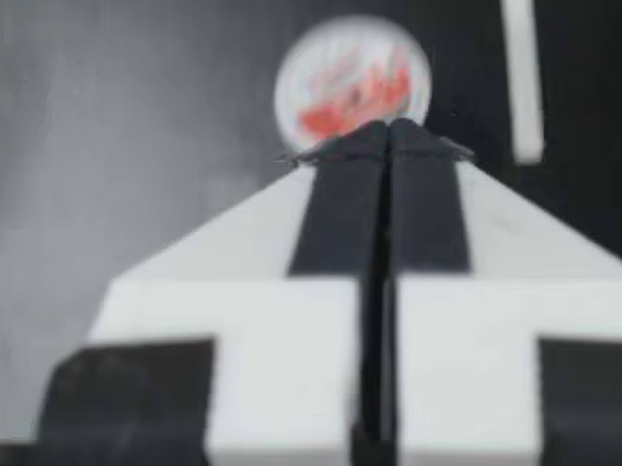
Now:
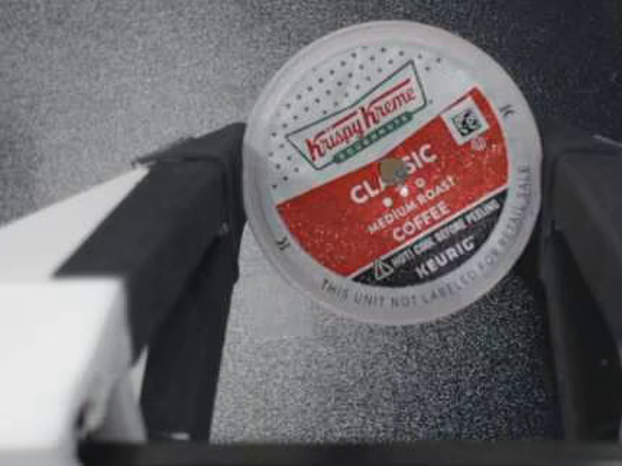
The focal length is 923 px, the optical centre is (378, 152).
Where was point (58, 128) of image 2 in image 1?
[71, 62]
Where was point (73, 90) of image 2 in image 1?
[85, 35]
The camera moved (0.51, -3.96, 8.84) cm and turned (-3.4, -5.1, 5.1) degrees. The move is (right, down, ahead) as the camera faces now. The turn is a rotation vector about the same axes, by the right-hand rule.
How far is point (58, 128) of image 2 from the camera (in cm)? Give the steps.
In image 1: (71, 62)
Lens distortion: small
With the camera's turn undone = (71, 62) rotated by (3.4, 5.1, -5.1) degrees = (149, 33)
Shift in y = 33 - 128 = -95 px
Pixels from centre = 33 - 152 = -119 px
Depth = (focal length · move down - pixels from centre · move ahead) / shift = (923 · (-3.96) - (-119) · 8.84) / (-95) = (-3655.08 - (-1051.96)) / (-95) = -2603.12 / (-95) = 27.4 cm
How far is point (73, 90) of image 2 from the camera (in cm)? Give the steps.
In image 1: (85, 35)
Lens distortion: small
With the camera's turn undone = (85, 35) rotated by (3.4, 5.1, -5.1) degrees = (160, 5)
Shift in x = 160 - 73 = 87 px
Pixels from centre = 160 - 378 = -218 px
Depth = (focal length · move right - pixels from centre · move ahead) / shift = (923 · 0.51 - (-218) · 8.84) / 87 = (470.73 - (-1927.12)) / 87 = 2397.85 / 87 = 27.6 cm
